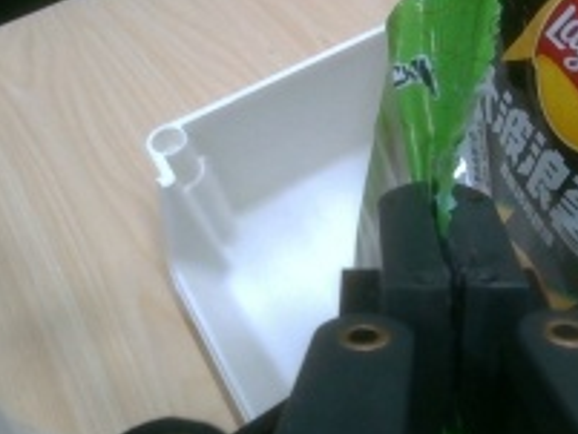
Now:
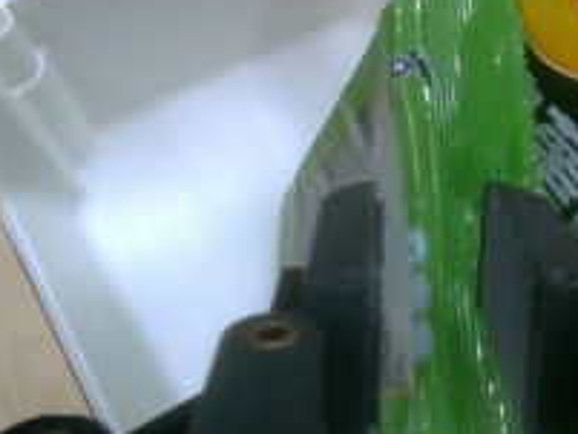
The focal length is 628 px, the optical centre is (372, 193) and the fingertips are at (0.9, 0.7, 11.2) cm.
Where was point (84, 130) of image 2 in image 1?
[228, 216]
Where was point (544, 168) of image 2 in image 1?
[576, 221]
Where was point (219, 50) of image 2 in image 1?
[326, 148]
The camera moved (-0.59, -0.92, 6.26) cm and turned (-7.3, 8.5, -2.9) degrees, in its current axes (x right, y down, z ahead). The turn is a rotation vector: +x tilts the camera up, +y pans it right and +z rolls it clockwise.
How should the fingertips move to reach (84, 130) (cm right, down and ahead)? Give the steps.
In image 1: (228, 216)
Lens distortion: small
With the camera's turn undone = (228, 216) rotated by (7.3, -8.5, 2.9) degrees = (126, 125)
Shift in x = 126 - 84 = 42 px
Pixels from centre = 126 - 372 = -246 px
Depth = (focal length · move right - pixels from centre · move ahead) / shift = (628 · (-0.59) - (-246) · 6.26) / 42 = (-370.52 - (-1539.96)) / 42 = 1169.44 / 42 = 27.8 cm
Right of the camera = (x - centre x) · depth / focal length = (84 - 372) · 27.8 / 628 = -12.7 cm
Down from the camera = (y - centre y) · depth / focal length = (130 - 193) · 27.8 / 628 = -2.8 cm
From the fingertips = (right, down, depth) - fingertips = (-12.7, -2.8, 27.8) - (0.9, 0.7, 11.2) = (-13.6, -3.5, 16.6) cm
Between the fingers? no
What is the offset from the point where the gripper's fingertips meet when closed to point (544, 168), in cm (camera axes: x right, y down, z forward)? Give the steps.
In image 1: (576, 221)
Lens distortion: small
With the camera's turn undone = (576, 221) rotated by (7.3, -8.5, 2.9) degrees = (478, 149)
Shift in x = 478 - 544 = -66 px
Pixels from centre = 478 - 372 = 106 px
Depth = (focal length · move right - pixels from centre · move ahead) / shift = (628 · (-0.59) - 106 · 6.26) / (-66) = (-370.52 - 663.56) / (-66) = -1034.08 / (-66) = 15.7 cm
Right of the camera = (x - centre x) · depth / focal length = (544 - 372) · 15.7 / 628 = 4.3 cm
Down from the camera = (y - centre y) · depth / focal length = (168 - 193) · 15.7 / 628 = -0.6 cm
From the fingertips = (right, down, depth) - fingertips = (4.3, -0.6, 15.7) - (0.9, 0.7, 11.2) = (3.4, -1.3, 4.5) cm
Between the fingers? no
